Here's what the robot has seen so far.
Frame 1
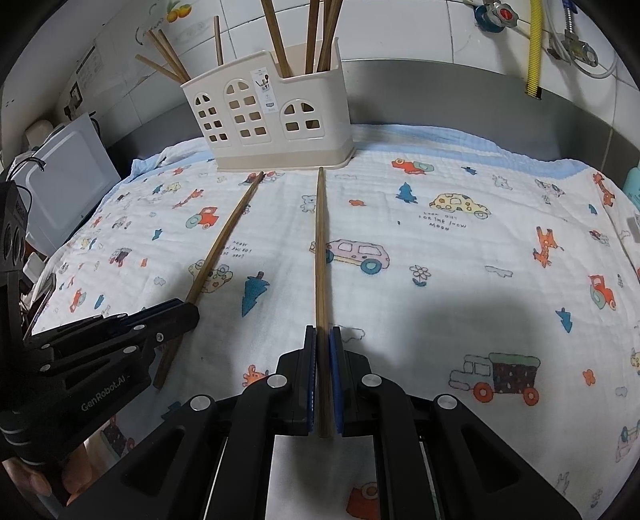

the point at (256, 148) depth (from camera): 255 mm.
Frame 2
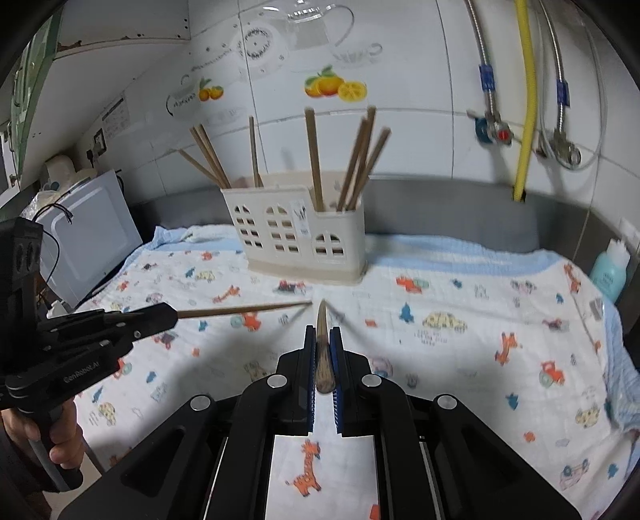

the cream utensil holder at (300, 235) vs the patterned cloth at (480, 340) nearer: The patterned cloth.
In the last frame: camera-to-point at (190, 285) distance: 391 mm.
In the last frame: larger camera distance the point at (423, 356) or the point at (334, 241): The point at (334, 241).
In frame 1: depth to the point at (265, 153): 256 mm.
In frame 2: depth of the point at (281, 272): 370 mm.
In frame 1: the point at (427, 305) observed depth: 131 mm.
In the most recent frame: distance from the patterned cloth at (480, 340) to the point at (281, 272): 289 mm.
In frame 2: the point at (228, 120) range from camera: 385 mm.
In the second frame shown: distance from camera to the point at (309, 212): 286 mm.
